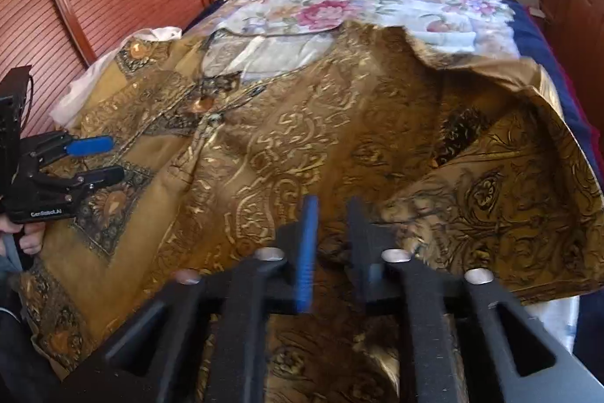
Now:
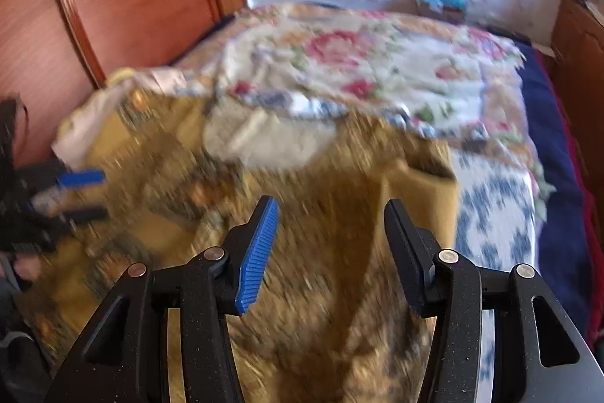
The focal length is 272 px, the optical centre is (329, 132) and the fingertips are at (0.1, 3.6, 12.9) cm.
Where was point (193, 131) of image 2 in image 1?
[192, 62]
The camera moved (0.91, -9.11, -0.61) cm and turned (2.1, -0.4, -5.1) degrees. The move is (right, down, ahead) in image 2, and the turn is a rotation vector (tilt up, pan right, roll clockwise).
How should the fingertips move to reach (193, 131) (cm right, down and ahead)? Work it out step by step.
Match in image 1: (192, 62)
Lens distortion: too large to triangulate
Estimated depth ~ 32.1 cm
Right of the camera ~ -17.6 cm
Down from the camera ~ -0.3 cm
Offset = (right, down, depth) - fingertips = (-17.6, -0.3, 32.1) - (0.1, 3.6, 12.9) = (-17.7, -3.9, 19.2) cm
If I closed now, would that point be between the fingertips? no
